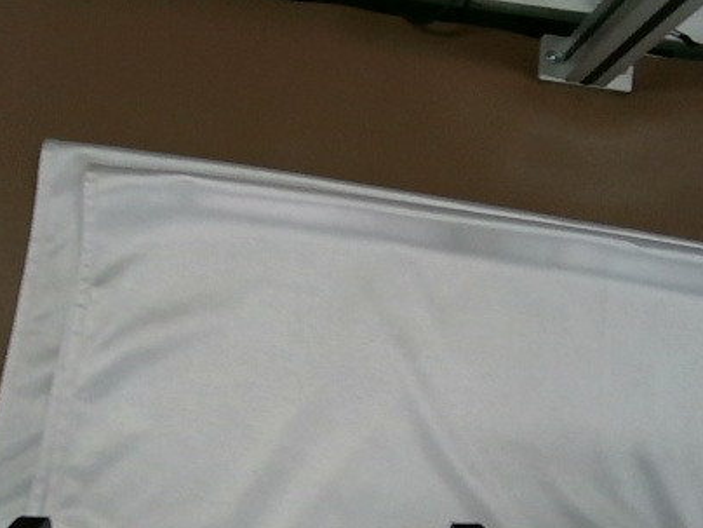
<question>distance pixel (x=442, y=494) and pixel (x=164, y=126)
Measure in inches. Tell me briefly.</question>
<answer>Roughly 15.0 inches in a straight line.</answer>
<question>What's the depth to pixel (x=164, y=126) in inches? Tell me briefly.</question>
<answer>Maybe 22.2 inches.</answer>
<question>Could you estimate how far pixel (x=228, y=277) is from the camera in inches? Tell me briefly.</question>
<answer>21.6 inches.</answer>
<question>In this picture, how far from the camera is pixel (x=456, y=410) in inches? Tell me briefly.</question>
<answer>Roughly 21.7 inches.</answer>
